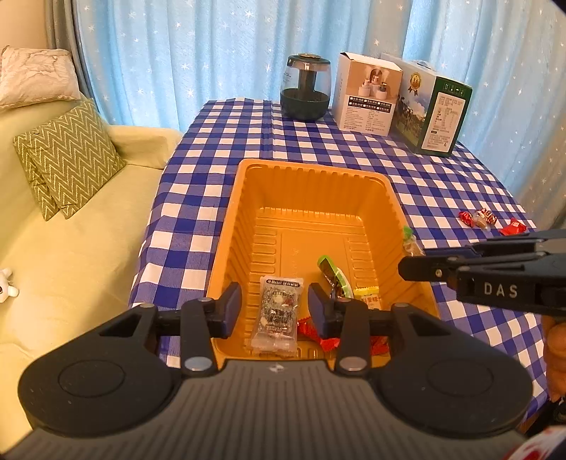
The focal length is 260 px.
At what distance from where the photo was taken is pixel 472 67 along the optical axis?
0.629 metres

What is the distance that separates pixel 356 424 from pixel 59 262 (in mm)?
952

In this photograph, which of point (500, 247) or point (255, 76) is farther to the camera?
point (255, 76)

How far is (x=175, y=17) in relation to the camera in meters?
0.693

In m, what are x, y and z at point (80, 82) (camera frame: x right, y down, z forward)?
(-0.944, -0.685, 0.875)

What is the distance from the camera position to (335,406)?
4.6 centimetres

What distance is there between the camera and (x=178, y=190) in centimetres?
39.9

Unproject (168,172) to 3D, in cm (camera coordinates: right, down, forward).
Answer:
(-18.7, -8.9, 43.1)

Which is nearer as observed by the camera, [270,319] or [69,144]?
[270,319]

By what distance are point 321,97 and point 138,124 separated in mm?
926

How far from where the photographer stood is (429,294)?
22.2cm

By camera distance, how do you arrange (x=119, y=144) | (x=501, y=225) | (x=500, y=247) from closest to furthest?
(x=500, y=247) → (x=501, y=225) → (x=119, y=144)

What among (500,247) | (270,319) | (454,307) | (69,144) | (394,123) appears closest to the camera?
(500,247)

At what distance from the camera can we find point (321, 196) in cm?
37.5

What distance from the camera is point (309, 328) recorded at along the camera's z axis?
247 millimetres

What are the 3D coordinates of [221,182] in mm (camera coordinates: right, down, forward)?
(-89, -67, 420)

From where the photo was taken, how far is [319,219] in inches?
14.94

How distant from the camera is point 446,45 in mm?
566

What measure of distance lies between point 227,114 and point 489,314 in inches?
27.58

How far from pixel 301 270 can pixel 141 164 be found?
100.7 centimetres

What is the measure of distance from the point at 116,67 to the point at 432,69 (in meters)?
1.235

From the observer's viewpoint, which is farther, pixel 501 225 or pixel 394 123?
pixel 394 123

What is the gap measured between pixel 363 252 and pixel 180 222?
25.6 centimetres
